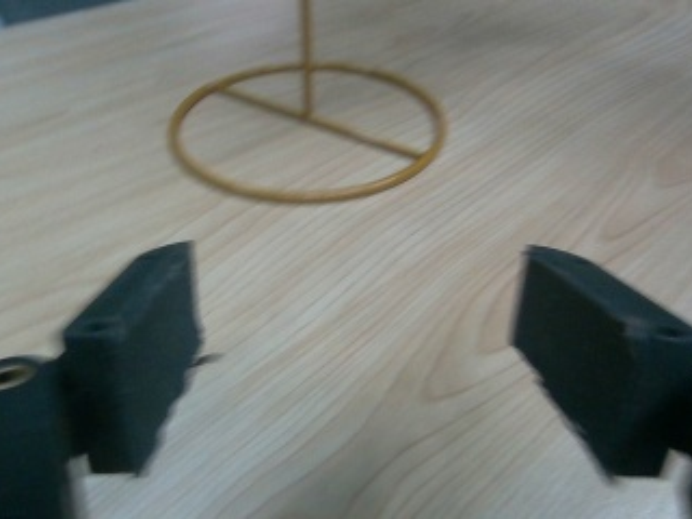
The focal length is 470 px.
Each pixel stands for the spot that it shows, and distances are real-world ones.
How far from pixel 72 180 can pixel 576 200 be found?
251 millimetres

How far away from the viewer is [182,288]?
87 millimetres

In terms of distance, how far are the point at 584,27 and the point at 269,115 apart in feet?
0.98

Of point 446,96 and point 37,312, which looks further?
point 446,96

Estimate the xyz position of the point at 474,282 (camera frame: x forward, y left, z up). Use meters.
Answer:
(0.190, -0.050, -0.009)

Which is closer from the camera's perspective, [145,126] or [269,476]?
[269,476]

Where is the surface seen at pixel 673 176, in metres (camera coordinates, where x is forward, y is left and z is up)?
(0.248, -0.165, 0.042)

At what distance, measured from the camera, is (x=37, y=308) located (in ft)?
0.56

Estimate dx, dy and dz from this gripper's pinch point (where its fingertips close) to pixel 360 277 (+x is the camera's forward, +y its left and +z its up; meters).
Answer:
(0.076, -0.004, 0.000)

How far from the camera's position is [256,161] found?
24.9cm

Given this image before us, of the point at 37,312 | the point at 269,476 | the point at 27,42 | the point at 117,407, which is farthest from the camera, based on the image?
the point at 27,42

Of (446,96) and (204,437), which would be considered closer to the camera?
(204,437)

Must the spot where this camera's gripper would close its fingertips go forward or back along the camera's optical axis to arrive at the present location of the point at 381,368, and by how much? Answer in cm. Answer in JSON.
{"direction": "forward", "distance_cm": 4.6}

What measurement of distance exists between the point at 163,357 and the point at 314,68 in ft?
0.99

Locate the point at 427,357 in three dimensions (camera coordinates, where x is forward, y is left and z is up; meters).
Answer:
(0.163, -0.027, -0.034)

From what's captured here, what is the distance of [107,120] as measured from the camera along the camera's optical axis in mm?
279

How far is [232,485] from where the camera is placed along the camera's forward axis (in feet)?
0.43

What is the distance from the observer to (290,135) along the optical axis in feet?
0.88

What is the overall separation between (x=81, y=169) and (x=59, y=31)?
23.5 centimetres

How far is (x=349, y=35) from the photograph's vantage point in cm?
38.5

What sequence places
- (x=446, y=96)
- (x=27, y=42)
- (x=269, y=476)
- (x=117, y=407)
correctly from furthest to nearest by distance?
(x=27, y=42) → (x=446, y=96) → (x=269, y=476) → (x=117, y=407)

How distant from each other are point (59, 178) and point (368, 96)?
0.623 feet

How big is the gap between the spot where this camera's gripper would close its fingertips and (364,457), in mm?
56

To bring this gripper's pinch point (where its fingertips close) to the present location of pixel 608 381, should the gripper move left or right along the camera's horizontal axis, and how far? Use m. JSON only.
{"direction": "right", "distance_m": 0.039}

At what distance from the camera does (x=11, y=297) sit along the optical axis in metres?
0.17

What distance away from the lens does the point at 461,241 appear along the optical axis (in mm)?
207

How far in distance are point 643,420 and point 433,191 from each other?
0.559ft
